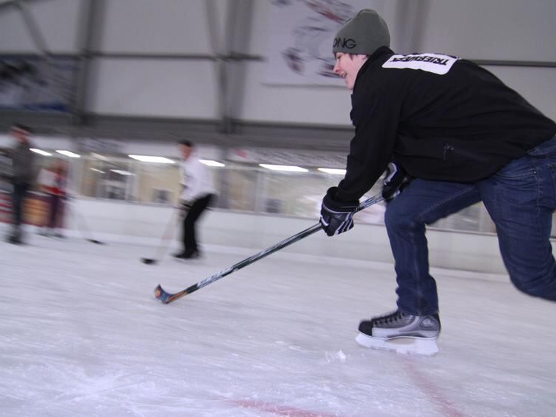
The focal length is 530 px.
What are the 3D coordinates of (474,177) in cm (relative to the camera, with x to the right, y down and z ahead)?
(56, -9, 152)

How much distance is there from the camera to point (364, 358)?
5.62 feet

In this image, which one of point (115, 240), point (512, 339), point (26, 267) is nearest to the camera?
point (512, 339)

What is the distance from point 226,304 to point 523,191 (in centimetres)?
157

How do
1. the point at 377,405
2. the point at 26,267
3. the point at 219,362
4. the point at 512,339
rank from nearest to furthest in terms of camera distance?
the point at 377,405, the point at 219,362, the point at 512,339, the point at 26,267

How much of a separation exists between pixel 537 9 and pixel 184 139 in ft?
22.8

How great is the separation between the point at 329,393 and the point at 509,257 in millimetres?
669

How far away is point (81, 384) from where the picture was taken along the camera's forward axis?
1224 millimetres

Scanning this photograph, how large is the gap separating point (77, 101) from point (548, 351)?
1144 cm

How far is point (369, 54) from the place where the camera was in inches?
65.4

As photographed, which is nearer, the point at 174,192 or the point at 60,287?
the point at 60,287

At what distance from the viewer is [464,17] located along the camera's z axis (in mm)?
9722

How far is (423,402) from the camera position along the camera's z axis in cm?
129

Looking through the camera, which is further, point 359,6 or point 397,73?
point 359,6

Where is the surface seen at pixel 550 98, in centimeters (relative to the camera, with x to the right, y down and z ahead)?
(486, -197, 949)

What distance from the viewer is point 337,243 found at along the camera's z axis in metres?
8.23

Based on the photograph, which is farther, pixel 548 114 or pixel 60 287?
pixel 548 114

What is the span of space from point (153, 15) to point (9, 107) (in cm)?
420

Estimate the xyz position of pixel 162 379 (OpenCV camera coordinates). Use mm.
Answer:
(-286, 422, 1311)

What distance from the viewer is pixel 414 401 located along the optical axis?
129 centimetres

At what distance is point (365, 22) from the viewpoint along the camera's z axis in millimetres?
1680

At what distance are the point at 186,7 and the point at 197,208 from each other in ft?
24.2

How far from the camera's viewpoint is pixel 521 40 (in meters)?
9.56
